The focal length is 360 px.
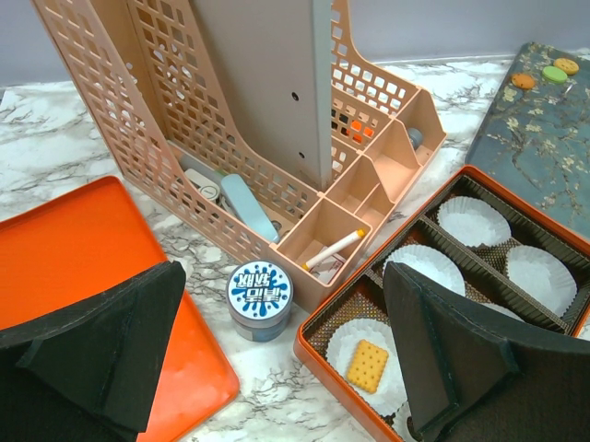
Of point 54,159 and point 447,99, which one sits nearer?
point 54,159

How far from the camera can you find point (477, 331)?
0.251ft

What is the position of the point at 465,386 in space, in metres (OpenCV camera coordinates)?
(0.037, 0.036, 0.079)

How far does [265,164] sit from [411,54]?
0.46 meters

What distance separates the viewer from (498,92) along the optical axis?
62.2 centimetres

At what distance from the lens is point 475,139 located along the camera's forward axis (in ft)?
1.81

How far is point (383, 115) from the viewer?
0.46m

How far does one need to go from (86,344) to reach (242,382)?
0.31 m

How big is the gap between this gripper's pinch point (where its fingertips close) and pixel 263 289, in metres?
0.20

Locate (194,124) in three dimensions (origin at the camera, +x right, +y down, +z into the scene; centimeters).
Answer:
(-12.5, -12.2, 43.5)

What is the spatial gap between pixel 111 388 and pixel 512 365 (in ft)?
0.30

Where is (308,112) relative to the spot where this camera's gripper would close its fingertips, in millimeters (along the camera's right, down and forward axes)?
(15, -114, 156)

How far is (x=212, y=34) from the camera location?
319 mm

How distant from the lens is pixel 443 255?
42.8cm

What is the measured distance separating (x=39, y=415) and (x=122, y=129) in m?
0.36

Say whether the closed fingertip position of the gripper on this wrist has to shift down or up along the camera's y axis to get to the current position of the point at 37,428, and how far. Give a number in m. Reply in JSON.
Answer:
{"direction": "down", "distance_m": 0.020}

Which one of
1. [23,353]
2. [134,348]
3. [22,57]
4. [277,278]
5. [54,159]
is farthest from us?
[22,57]

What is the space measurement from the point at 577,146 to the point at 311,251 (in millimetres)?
484

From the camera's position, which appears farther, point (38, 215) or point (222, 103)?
point (38, 215)

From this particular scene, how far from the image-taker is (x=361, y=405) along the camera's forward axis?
315 millimetres

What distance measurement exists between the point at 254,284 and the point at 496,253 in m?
0.30

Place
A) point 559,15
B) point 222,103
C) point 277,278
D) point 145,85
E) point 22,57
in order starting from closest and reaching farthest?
point 277,278 → point 222,103 → point 145,85 → point 22,57 → point 559,15

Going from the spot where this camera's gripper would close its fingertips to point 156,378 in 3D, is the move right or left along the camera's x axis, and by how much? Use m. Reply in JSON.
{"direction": "left", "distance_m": 0.042}

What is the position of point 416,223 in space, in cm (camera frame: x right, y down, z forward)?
(14.0, -0.3, 42.8)

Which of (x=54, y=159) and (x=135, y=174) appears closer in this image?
(x=135, y=174)

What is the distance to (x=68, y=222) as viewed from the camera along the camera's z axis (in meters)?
0.43

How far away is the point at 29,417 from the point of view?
0.217ft
